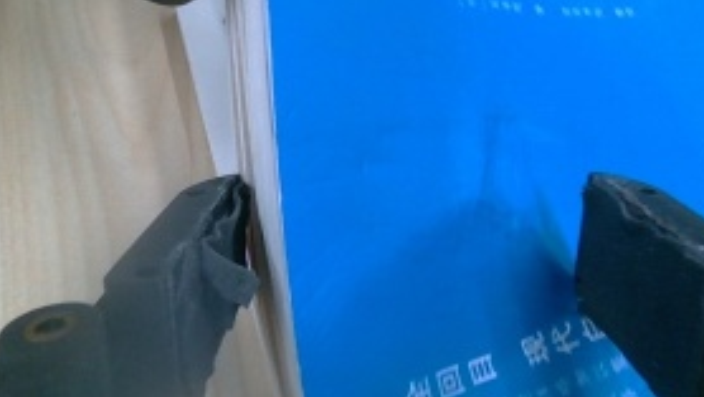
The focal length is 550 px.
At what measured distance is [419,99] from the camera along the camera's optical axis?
0.104 meters

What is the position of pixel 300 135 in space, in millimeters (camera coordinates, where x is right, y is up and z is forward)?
(-9, 11, 95)

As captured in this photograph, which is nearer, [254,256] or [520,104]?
[254,256]

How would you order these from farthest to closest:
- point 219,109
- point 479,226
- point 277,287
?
1. point 219,109
2. point 479,226
3. point 277,287

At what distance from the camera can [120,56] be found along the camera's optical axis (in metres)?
0.158

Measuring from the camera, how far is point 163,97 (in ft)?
0.504

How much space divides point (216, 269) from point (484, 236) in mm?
50

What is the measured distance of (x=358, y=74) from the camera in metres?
0.100

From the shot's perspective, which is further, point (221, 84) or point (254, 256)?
point (221, 84)

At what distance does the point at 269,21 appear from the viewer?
96 millimetres

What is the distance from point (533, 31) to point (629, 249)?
0.202 ft

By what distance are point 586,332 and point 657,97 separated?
0.070 meters

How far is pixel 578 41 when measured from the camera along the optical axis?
0.411ft

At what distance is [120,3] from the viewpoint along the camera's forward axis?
167 millimetres

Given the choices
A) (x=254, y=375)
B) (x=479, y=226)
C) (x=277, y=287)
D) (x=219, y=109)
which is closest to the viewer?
(x=277, y=287)

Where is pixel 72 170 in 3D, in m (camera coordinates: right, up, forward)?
(-0.070, 0.007, 0.139)

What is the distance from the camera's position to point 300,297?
89 millimetres

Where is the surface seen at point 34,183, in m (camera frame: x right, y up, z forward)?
(-0.078, 0.004, 0.136)

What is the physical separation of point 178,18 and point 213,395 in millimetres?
111

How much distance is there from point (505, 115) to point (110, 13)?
12.3 centimetres

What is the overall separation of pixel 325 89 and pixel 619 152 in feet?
0.196

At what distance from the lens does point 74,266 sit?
0.128 m
